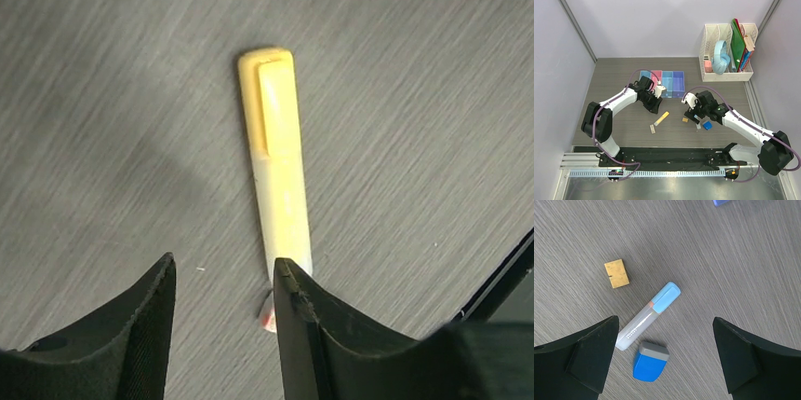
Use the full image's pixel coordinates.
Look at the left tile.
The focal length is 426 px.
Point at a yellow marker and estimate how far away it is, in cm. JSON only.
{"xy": [278, 181], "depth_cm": 19.5}
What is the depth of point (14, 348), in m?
0.202
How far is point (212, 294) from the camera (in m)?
0.223
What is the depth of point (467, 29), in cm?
21.0
